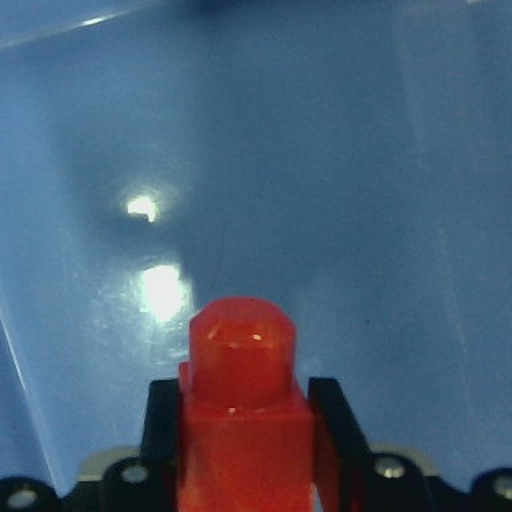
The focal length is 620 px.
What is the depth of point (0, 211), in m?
0.222
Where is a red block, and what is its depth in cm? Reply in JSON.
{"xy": [242, 407], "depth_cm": 14.4}
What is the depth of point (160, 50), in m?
0.215
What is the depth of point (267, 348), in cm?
14.5
